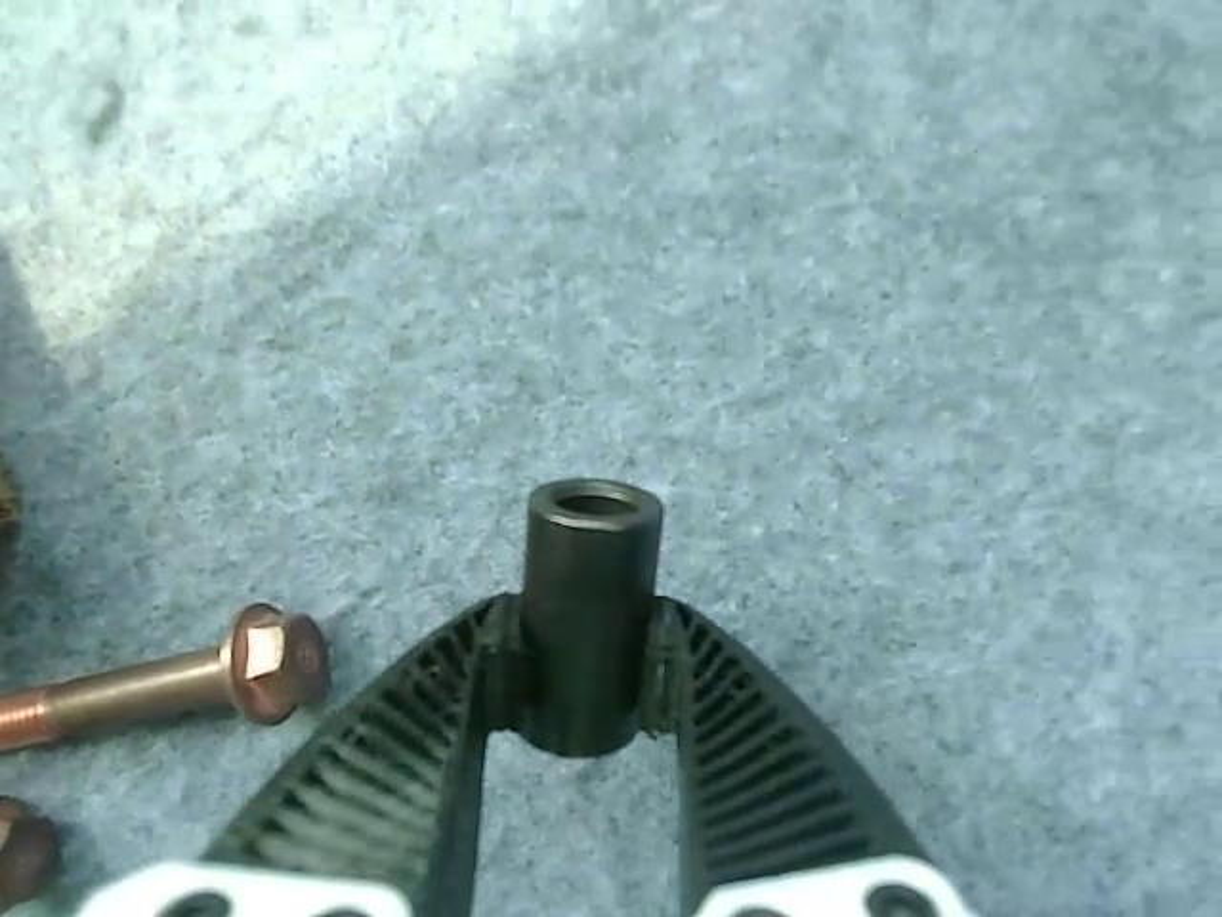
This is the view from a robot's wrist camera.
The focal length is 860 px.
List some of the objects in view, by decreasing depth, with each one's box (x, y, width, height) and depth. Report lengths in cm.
- copper hex bolt: [0, 797, 59, 116]; 15.1 cm
- copper hex bolt: [0, 604, 330, 147]; 14.0 cm

